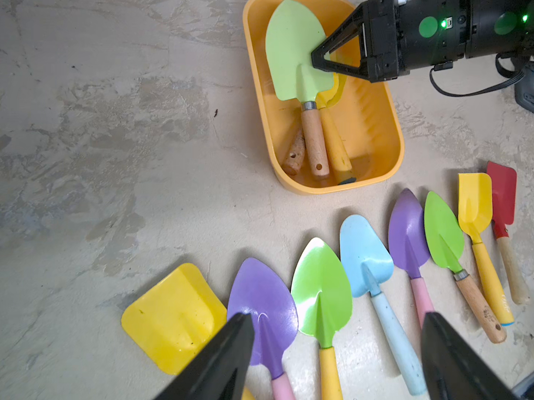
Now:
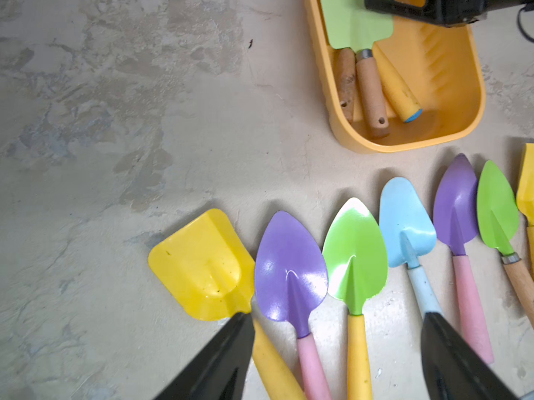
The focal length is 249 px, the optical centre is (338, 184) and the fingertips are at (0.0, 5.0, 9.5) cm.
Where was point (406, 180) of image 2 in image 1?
[362, 216]
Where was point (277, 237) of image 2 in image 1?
[247, 282]
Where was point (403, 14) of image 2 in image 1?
[343, 73]
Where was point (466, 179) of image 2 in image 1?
[414, 209]
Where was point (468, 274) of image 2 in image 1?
[425, 294]
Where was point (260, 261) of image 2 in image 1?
[232, 307]
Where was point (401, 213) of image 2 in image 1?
[360, 246]
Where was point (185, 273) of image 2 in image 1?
[158, 329]
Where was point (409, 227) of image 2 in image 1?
[369, 258]
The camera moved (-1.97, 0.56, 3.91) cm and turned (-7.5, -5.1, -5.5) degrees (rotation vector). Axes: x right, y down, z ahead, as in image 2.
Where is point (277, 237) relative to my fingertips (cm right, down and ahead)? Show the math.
Same point in image 1: (247, 282)
Lens distortion: small
With the camera's turn undone = (247, 282) rotated by (7.5, 5.1, 5.5) degrees = (268, 236)
Shift in x = 268 - 277 = -9 px, too small to triangulate
Depth by eye: about 23.7 cm
Right of the camera: about -5.8 cm
Down from the camera: about 4.7 cm
From the fingertips = (right, down, depth) - fingertips = (-5.8, 4.7, 23.7) - (0.0, 5.0, 9.5) = (-5.8, -0.3, 14.2) cm
Is that point where the fingertips would close? no
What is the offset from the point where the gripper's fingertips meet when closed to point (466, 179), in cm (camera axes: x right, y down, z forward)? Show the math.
Same point in image 1: (414, 209)
Lens distortion: small
With the camera's turn undone = (414, 209) rotated by (7.5, 5.1, 5.5) degrees = (437, 185)
Shift in x = 437 - 466 = -29 px
Pixels from centre = 437 - 338 = 99 px
Depth = (focal length * move right - pixels from centre * move ahead) / shift = (249 * (-1.97) - 99 * 3.91) / (-29) = (-490.53 - 387.09) / (-29) = -877.62 / (-29) = 30.3 cm
Right of the camera = (x - centre x) * depth / focal length = (466 - 338) * 30.3 / 249 = 15.6 cm
Down from the camera = (y - centre y) * depth / focal length = (179 - 184) * 30.3 / 249 = -0.6 cm
From the fingertips = (right, down, depth) - fingertips = (15.6, -0.6, 30.3) - (0.0, 5.0, 9.5) = (15.6, -5.6, 20.8) cm
Is that point where the fingertips would close? no
